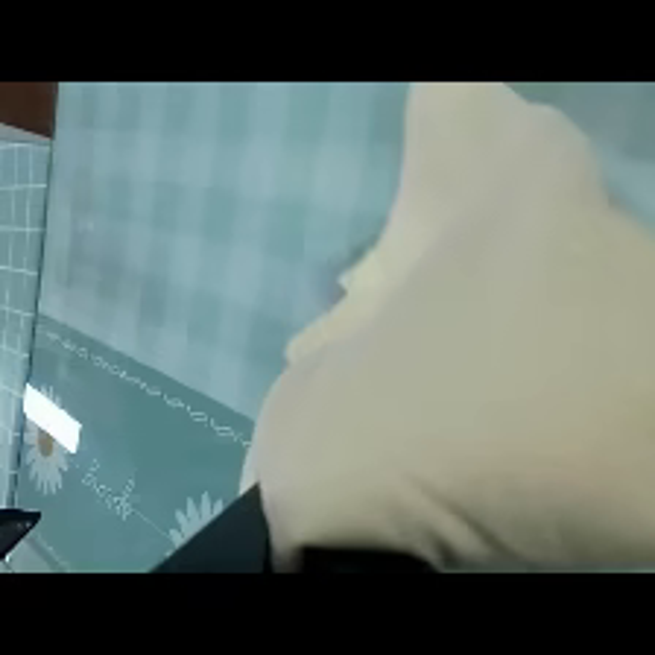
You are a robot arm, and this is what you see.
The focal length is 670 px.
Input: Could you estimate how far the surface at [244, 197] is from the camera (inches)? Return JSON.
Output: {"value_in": 20}
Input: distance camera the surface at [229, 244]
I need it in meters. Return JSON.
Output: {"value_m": 0.53}
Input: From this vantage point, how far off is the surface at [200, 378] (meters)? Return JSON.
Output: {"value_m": 0.56}
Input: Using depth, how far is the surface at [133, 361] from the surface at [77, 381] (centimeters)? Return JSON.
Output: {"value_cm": 12}
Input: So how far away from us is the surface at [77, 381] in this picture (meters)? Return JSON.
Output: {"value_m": 0.72}
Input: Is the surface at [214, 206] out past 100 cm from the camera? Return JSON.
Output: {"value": false}
